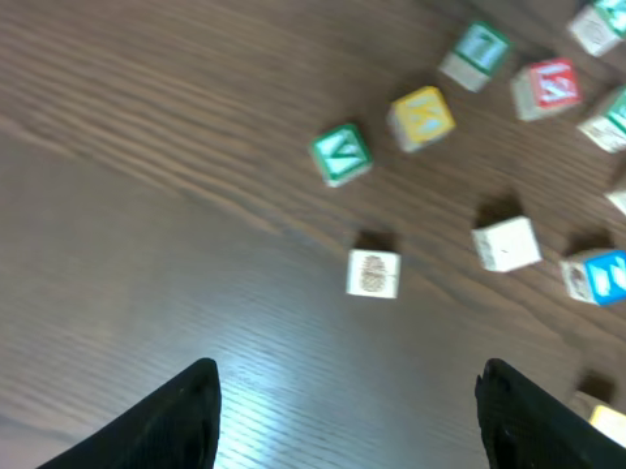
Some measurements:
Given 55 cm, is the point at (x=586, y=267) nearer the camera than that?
yes
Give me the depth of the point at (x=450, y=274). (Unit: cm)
30.3 cm
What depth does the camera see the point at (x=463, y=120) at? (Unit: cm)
30.5 cm
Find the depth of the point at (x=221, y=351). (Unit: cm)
31.0 cm
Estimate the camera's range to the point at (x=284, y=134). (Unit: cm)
31.1 cm
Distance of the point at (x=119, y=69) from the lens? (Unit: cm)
31.8 cm
